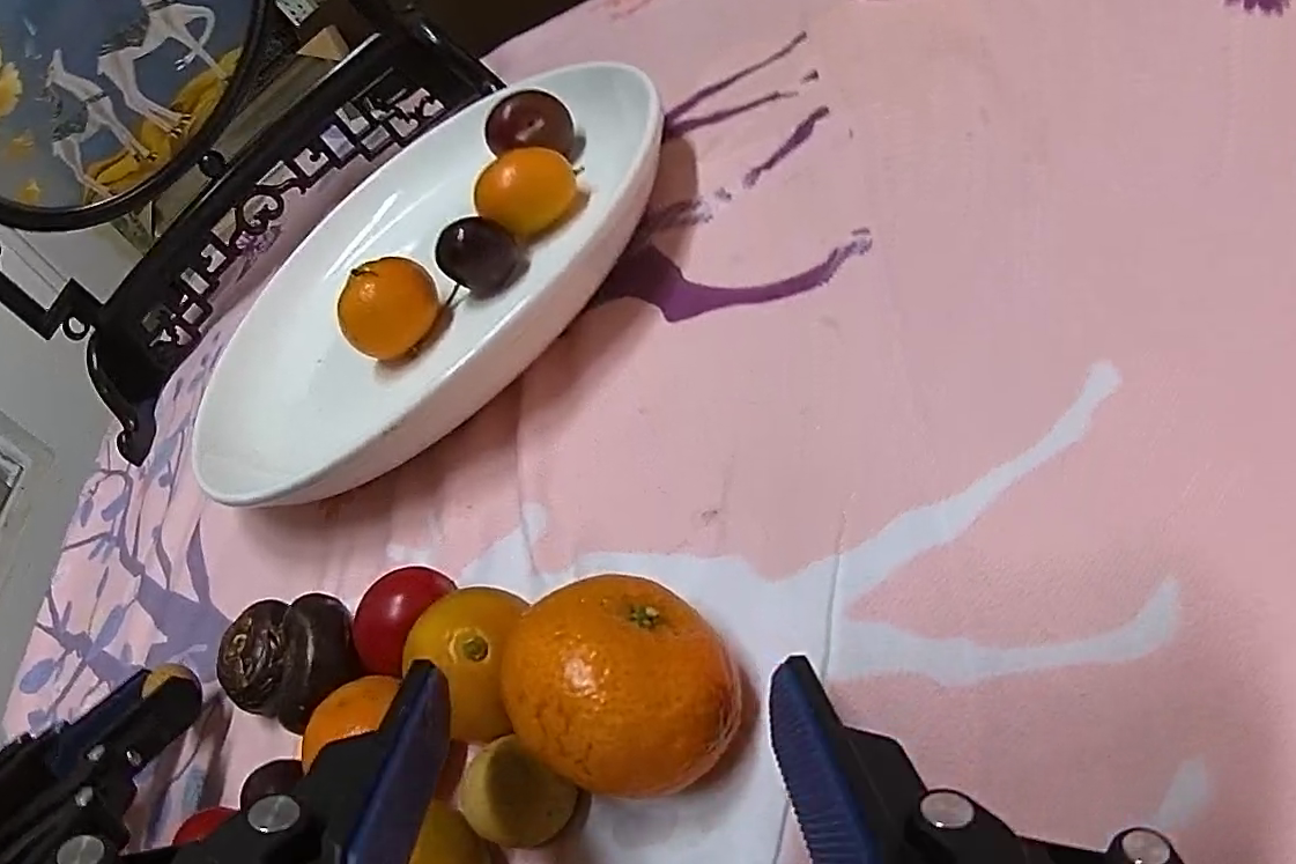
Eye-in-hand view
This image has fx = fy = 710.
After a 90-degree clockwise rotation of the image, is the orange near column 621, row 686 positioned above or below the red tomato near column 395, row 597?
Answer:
below
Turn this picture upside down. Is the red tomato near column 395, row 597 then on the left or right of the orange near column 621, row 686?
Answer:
right
